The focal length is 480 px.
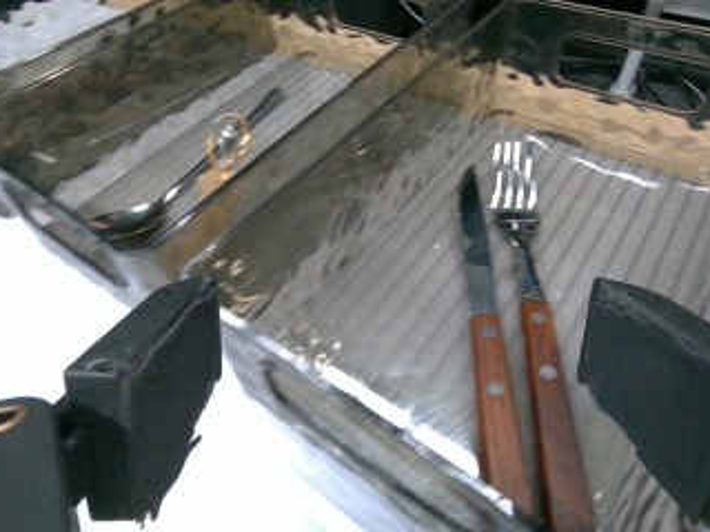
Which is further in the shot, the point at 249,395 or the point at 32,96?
the point at 32,96

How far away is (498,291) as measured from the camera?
0.236 meters

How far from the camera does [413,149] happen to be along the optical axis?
0.849 ft

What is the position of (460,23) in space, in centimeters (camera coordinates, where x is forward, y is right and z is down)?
(29.0, 6.3, -14.7)

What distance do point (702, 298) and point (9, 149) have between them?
364mm

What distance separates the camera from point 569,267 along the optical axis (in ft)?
0.797

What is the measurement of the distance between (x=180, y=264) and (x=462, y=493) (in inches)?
5.00

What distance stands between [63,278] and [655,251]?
31.5 cm

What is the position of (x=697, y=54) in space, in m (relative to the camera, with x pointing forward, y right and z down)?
(0.244, 0.174, -0.107)

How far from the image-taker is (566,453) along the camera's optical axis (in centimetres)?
17.4

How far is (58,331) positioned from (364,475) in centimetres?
17.4

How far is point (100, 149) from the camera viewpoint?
0.315 meters

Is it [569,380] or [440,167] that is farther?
[440,167]

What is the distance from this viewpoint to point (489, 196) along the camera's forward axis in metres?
0.278

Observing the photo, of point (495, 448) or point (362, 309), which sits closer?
point (495, 448)

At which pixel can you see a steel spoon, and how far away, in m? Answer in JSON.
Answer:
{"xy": [183, 185], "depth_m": 0.306}

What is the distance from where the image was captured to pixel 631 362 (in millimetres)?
82

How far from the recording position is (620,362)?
0.278 feet
